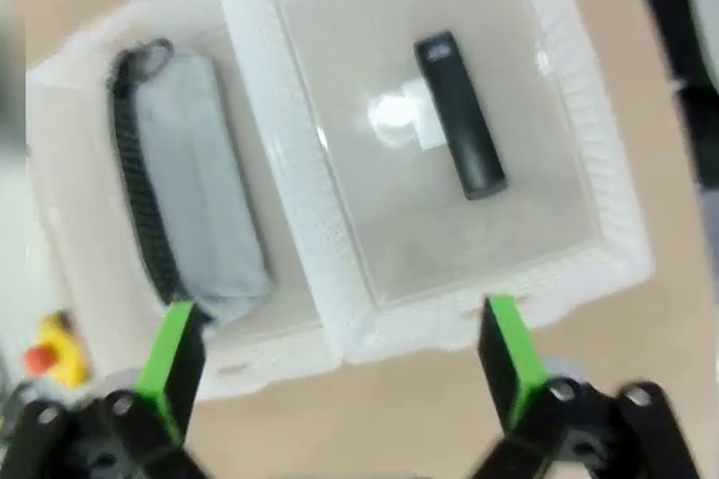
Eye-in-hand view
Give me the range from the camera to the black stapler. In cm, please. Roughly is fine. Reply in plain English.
About 34 centimetres.
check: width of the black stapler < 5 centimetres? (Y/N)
Y
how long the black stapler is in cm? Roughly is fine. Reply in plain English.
close to 11 centimetres
